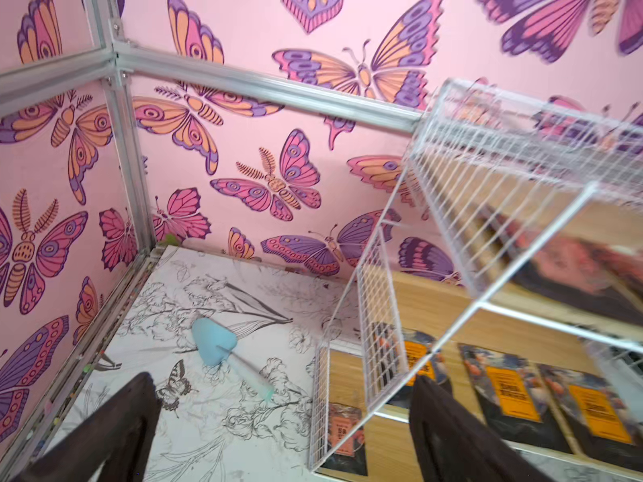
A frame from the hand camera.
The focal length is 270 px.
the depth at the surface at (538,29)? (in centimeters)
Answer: I'd say 41.9 cm.
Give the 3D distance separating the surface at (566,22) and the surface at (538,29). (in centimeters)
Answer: It comes to 3.3 cm.
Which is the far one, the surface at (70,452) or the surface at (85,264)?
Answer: I think the surface at (85,264).
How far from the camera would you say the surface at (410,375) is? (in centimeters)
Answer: It's roughly 22.9 cm from the lens.
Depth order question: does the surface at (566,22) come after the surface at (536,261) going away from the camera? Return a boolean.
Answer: true
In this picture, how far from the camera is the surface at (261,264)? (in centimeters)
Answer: It's 67.8 cm away.
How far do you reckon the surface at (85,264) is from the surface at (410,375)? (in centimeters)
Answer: Looks like 58.4 cm.
